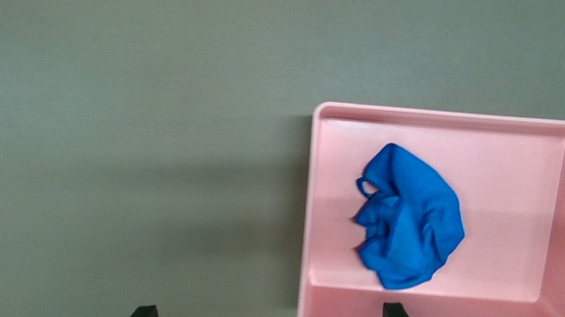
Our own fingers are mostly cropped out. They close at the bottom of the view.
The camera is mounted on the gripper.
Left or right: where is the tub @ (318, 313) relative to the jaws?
Measured against the claw, the tub lies right.
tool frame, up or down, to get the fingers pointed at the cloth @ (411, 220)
In the gripper's frame, the vertical direction toward the cloth @ (411, 220) is down.
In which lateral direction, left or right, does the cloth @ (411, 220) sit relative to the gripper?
With respect to the fingers, the cloth is located on the right.
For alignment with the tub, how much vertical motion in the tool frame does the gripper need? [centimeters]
In the wrist camera image, the vertical offset of the tub from the gripper's pointing line is 13.3 centimetres down.
